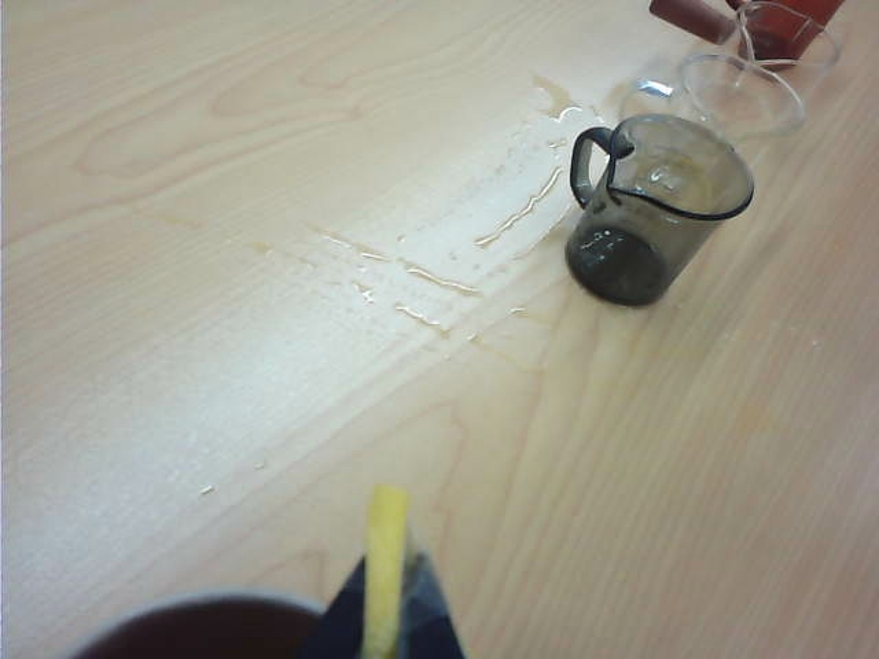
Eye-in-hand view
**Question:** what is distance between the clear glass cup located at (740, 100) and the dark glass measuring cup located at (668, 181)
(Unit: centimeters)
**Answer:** 17.7

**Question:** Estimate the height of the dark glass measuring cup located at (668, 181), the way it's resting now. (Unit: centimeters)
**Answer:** 6.3

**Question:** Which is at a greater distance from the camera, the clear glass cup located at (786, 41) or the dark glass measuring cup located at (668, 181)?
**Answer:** clear glass cup

